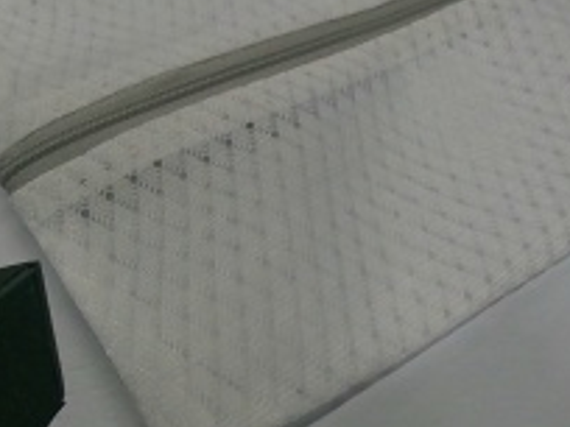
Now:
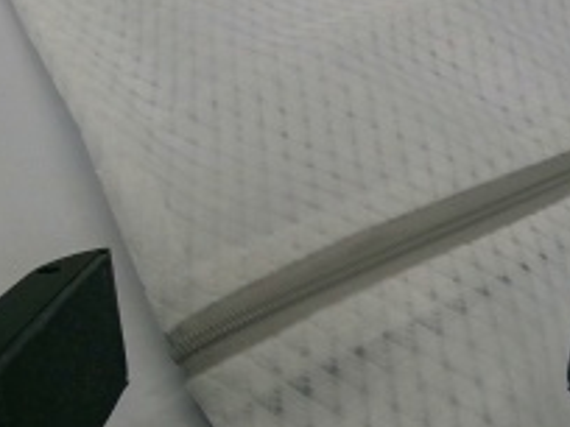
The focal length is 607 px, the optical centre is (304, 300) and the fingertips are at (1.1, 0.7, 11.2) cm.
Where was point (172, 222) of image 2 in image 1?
[0, 74]
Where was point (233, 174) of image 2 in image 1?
[63, 41]
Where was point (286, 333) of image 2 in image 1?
[92, 151]
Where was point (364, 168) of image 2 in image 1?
[177, 26]
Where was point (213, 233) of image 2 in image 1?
[35, 80]
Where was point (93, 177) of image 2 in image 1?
out of view
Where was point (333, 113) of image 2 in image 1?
out of view
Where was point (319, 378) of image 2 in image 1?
[121, 185]
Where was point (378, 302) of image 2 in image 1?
[176, 124]
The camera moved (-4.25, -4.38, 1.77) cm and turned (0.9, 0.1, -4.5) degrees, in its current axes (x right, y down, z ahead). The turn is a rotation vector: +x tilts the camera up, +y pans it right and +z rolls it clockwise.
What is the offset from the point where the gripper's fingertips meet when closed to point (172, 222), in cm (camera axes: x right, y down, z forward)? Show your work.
In image 1: (0, 74)
Lens distortion: small
With the camera's turn undone = (0, 74) rotated by (-0.9, -0.1, 4.5) degrees = (19, 62)
Disparity in y = 62 - 222 = -160 px
Pixels from centre = 62 - 300 = -238 px
Depth = (focal length * move down - pixels from centre * move ahead) / disparity = (607 * (-4.38) - (-238) * 1.77) / (-160) = (-2658.66 - (-421.26)) / (-160) = -2237.4 / (-160) = 14.0 cm
Right of the camera = (x - centre x) * depth / focal length = (172 - 304) * 14.0 / 607 = -3.0 cm
Down from the camera = (y - centre y) * depth / focal length = (222 - 300) * 14.0 / 607 = -1.8 cm
From the fingertips = (right, down, depth) - fingertips = (-3.0, -1.8, 14.0) - (1.1, 0.7, 11.2) = (-4.1, -2.5, 2.8) cm
Between the fingers? no
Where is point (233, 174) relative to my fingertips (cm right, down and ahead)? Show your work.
In image 1: (63, 41)
Lens distortion: small
With the camera's turn undone = (63, 41) rotated by (-0.9, -0.1, 4.5) degrees = (84, 34)
Disparity in x = 84 - 233 = -149 px
Pixels from centre = 84 - 304 = -220 px
Depth = (focal length * move right - pixels from centre * move ahead) / disparity = (607 * (-4.25) - (-220) * 1.77) / (-149) = (-2579.75 - (-389.4)) / (-149) = -2190.35 / (-149) = 14.7 cm
Right of the camera = (x - centre x) * depth / focal length = (233 - 304) * 14.7 / 607 = -1.7 cm
Down from the camera = (y - centre y) * depth / focal length = (174 - 300) * 14.7 / 607 = -3.1 cm
From the fingertips = (right, down, depth) - fingertips = (-1.7, -3.1, 14.7) - (1.1, 0.7, 11.2) = (-2.8, -3.8, 3.5) cm
Between the fingers? no
